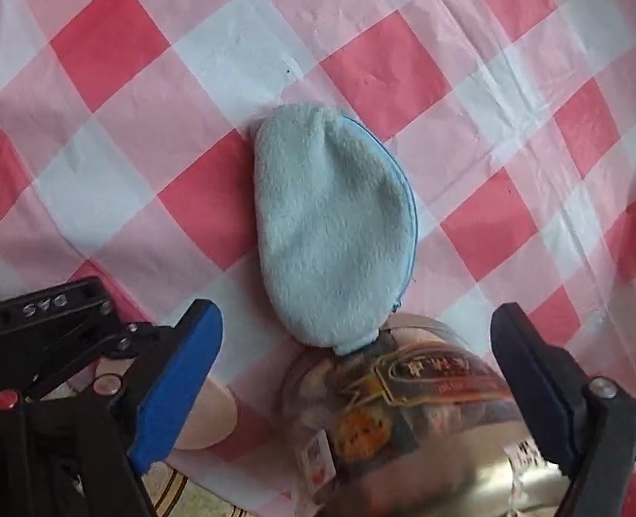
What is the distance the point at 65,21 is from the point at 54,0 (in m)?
0.017

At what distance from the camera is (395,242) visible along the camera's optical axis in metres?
0.192

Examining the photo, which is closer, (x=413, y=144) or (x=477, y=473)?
(x=477, y=473)

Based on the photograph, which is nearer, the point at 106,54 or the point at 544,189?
the point at 106,54

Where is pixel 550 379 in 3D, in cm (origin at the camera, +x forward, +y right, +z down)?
(7.7, 5.1, 2.9)

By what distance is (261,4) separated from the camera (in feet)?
0.574

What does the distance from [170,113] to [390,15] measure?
0.130 meters

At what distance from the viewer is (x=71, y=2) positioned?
157 mm

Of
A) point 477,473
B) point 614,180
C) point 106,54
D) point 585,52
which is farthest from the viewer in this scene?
point 614,180

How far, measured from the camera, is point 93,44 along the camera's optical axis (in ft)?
0.549

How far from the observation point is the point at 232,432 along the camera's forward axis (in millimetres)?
257

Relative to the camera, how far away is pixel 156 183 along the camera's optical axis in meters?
0.197

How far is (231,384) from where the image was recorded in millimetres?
242

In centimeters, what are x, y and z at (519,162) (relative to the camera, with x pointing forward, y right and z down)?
(22.3, 12.7, -5.8)

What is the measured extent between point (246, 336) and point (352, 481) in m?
0.117

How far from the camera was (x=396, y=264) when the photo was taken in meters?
0.192

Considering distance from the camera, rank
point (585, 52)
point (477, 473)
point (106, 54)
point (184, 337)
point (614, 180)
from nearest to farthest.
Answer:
point (184, 337), point (477, 473), point (106, 54), point (585, 52), point (614, 180)

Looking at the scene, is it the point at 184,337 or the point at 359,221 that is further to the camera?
the point at 359,221

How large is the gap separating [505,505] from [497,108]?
0.211 metres

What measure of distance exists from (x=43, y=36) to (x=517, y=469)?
0.996 feet

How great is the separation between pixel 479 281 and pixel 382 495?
0.163m

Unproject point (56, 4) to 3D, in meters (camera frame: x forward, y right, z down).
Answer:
(0.155, -0.154, -0.132)

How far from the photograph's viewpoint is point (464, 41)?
19.5 centimetres
